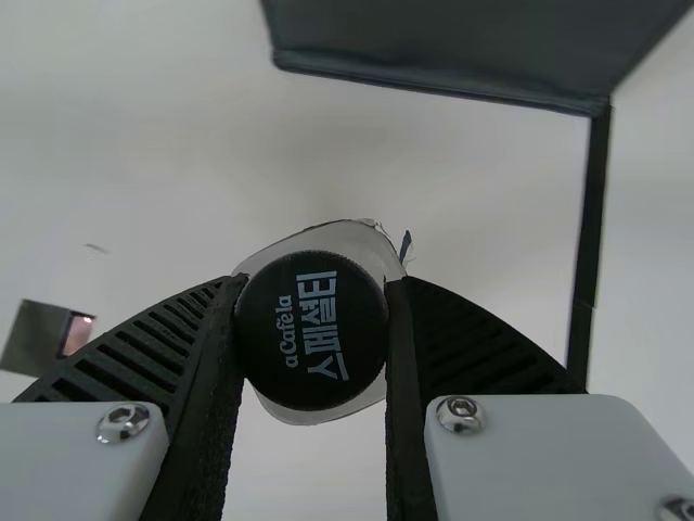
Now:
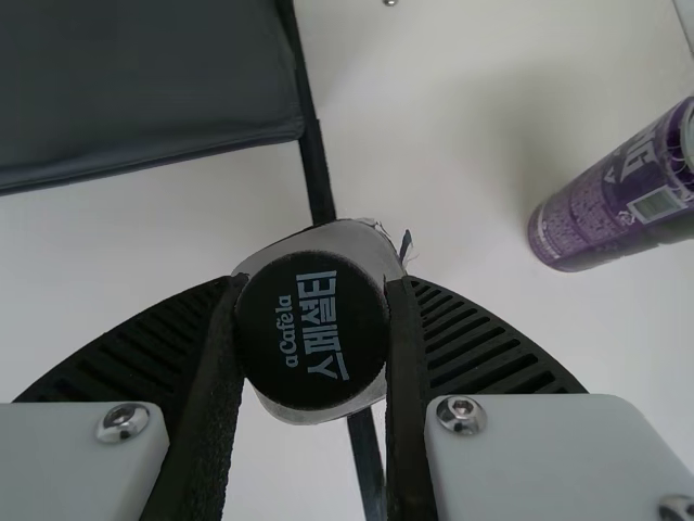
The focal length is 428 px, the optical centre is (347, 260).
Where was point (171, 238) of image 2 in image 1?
[459, 161]
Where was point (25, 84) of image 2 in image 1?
out of view
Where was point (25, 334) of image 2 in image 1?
[316, 194]
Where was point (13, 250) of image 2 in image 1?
[325, 124]
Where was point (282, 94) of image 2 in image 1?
[617, 74]
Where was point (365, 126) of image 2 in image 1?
[653, 127]
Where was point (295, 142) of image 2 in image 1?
[587, 120]
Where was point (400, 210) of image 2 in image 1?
[665, 207]
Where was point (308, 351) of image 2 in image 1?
moved
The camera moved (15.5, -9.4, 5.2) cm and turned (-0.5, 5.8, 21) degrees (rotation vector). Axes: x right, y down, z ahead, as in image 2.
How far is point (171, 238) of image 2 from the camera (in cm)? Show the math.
Match in image 1: (459, 161)
Lens distortion: small
With the camera's turn undone = (459, 161) rotated by (0.5, -5.8, -21) degrees = (372, 133)
Shift in x = 372 − 171 = 201 px
Pixels from centre = 372 − 347 = 25 px
Depth = (focal length × move right − pixels from centre × move ahead) ÷ shift = (428 × 15.5 − 25 × 5.2) ÷ 201 = (6634 − 130) ÷ 201 = 6504 ÷ 201 = 32.4 cm
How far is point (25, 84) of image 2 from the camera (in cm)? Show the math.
Match in image 1: out of view, so can't triangulate
Depth by eye ≈ 22.7 cm
